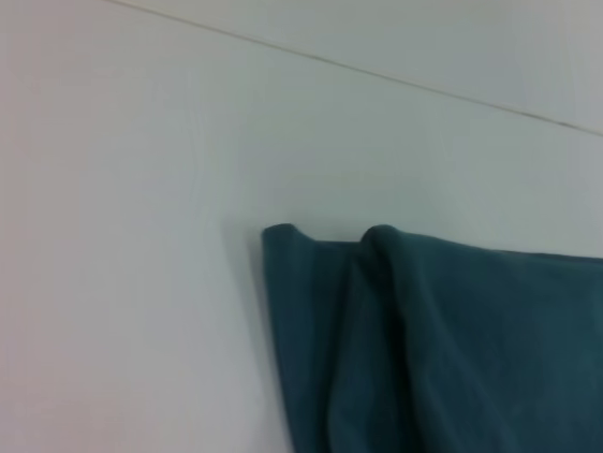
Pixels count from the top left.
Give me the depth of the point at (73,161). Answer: 0.241 m.
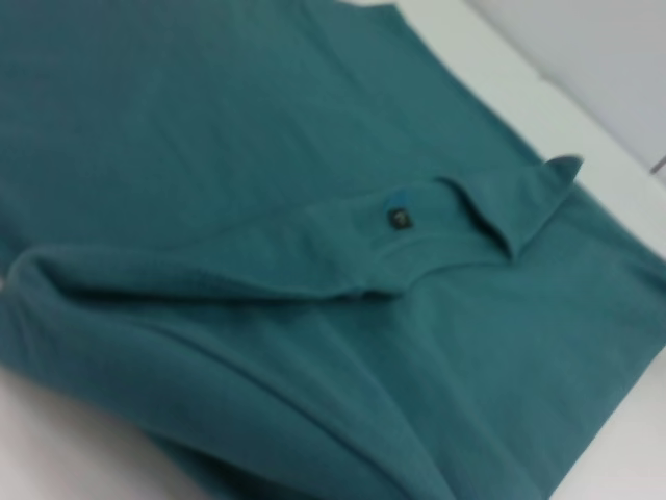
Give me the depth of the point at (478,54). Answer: 0.754 m.
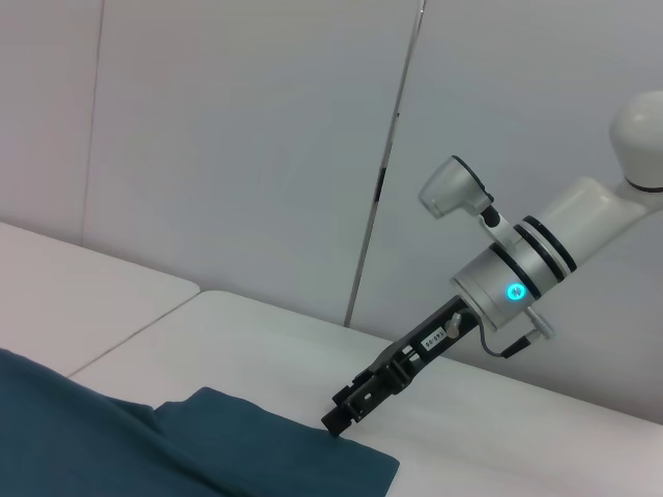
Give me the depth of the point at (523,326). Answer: 0.742 m.
